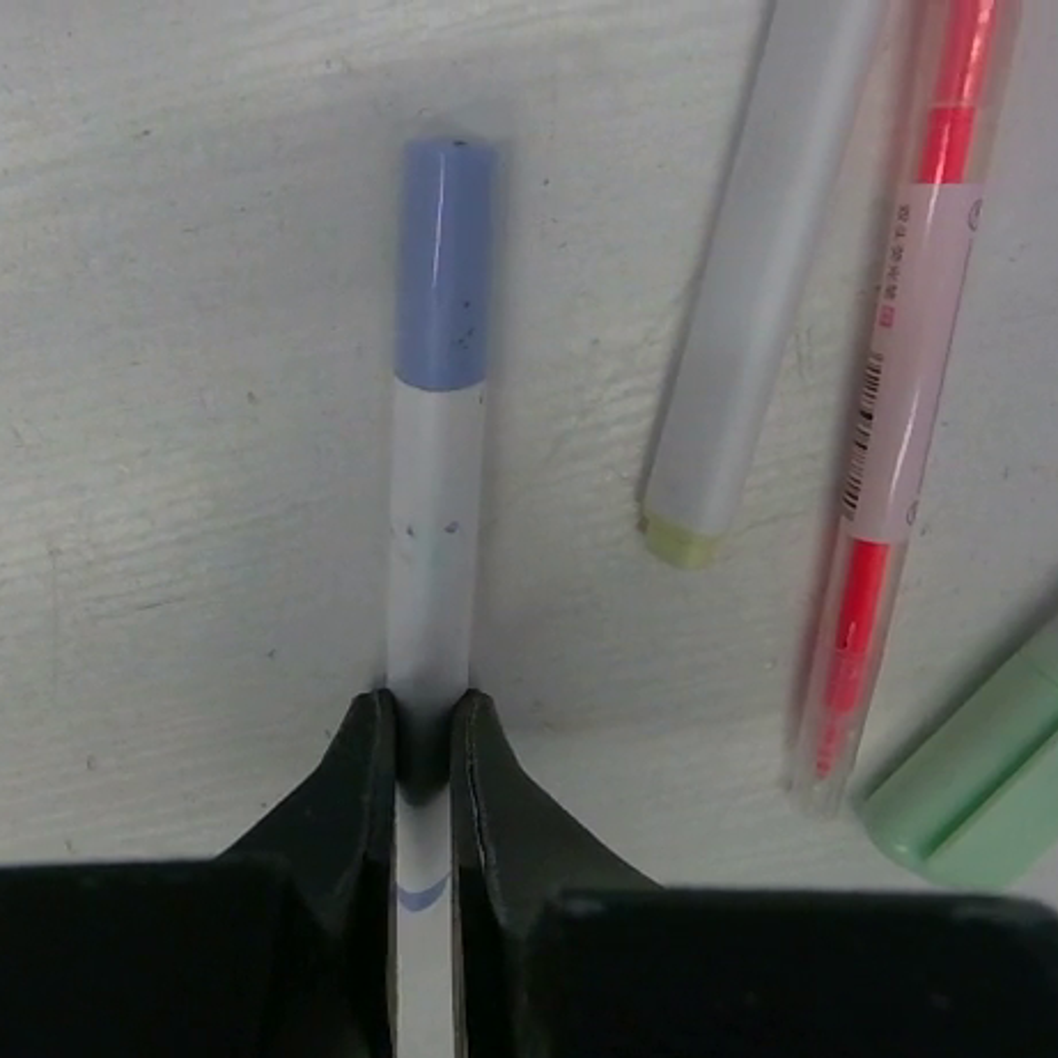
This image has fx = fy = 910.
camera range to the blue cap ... 4 inches.
